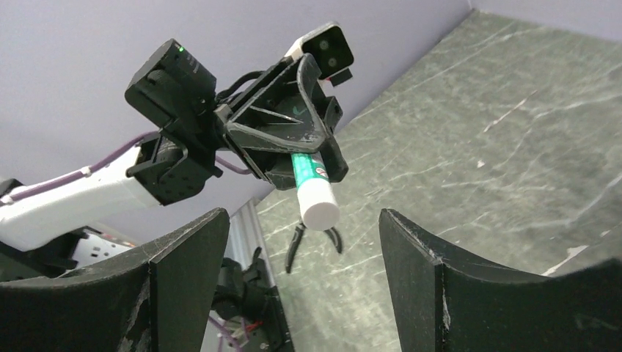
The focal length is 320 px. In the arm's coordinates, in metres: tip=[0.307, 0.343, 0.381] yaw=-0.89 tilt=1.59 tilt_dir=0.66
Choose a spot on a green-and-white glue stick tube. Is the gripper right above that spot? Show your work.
Green-and-white glue stick tube: pixel (316, 197)
Going straight down, the gripper lands at: (326, 231)
Offset right in the image: about 0.001 m
Offset up in the image: about 0.013 m
Image right, in the arm's axes = (cos(yaw), sin(yaw)) = (cos(-0.89), sin(-0.89)) = (0.629, -0.777)
Image up, in the arm's axes = (-sin(yaw), cos(yaw)) = (0.777, 0.629)
Move = offset right * image right + offset up * image up = 0.001 * (0.629, -0.777) + 0.013 * (0.777, 0.629) = (0.011, 0.007) m
New position = tip + move = (0.307, 0.343) + (0.011, 0.007) = (0.318, 0.350) m
Length of the move = sqrt(0.011^2 + 0.007^2) = 0.013 m
Lined up (within 0.02 m)? 0.013 < 0.02, so yes
